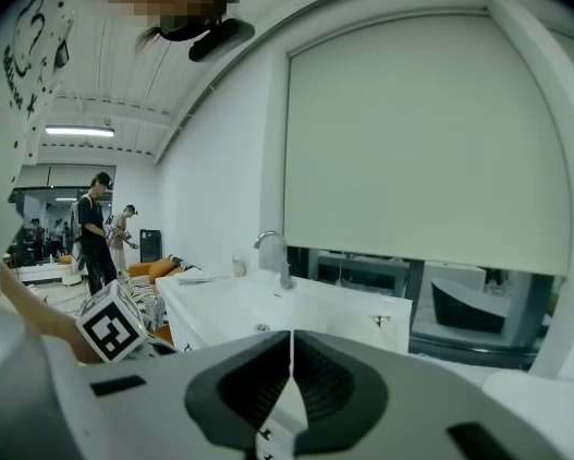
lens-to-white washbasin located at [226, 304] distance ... 63.7 centimeters
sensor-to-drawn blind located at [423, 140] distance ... 55.7 centimeters
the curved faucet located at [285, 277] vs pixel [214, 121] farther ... pixel [214, 121]
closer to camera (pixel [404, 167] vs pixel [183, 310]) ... pixel [183, 310]
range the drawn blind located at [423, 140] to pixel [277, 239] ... 93.7 centimeters
